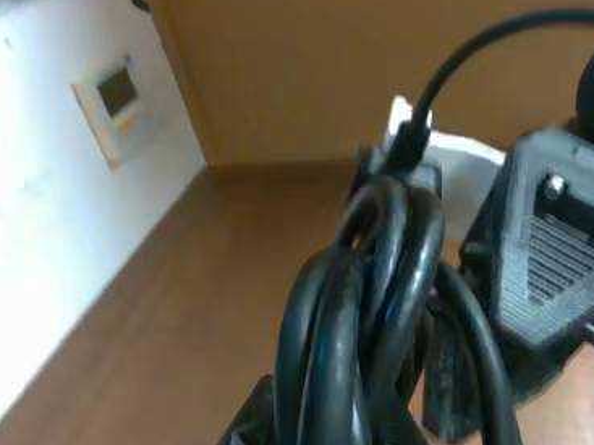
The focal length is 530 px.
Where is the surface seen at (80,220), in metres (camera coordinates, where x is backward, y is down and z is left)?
(-0.729, -0.002, 0.290)

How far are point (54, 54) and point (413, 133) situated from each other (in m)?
0.611

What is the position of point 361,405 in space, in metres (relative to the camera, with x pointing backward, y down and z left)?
(-0.080, 0.028, -0.010)

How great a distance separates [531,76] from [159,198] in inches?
24.45

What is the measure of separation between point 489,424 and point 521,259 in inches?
3.10

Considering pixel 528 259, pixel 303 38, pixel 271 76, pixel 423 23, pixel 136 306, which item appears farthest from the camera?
pixel 271 76

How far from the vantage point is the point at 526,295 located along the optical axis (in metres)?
0.153

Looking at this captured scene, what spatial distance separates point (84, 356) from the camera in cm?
66.3

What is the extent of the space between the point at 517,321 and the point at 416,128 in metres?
0.110

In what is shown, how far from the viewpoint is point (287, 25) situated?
83.7cm

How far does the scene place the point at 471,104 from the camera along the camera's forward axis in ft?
2.690

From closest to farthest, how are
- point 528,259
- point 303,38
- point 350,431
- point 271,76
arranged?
1. point 350,431
2. point 528,259
3. point 303,38
4. point 271,76

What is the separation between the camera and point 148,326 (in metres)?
0.682

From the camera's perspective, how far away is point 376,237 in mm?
103

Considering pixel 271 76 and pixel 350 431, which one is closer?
pixel 350 431

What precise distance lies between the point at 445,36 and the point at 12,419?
75.4cm

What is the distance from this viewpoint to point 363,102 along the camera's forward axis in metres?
0.874

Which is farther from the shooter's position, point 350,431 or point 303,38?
point 303,38

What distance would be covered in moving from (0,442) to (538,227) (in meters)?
0.616

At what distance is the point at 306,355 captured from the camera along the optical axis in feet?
0.279

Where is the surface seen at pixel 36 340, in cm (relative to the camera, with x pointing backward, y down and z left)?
(-65.8, 14.3, 31.4)

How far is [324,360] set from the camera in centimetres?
8.0

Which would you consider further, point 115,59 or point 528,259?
point 115,59
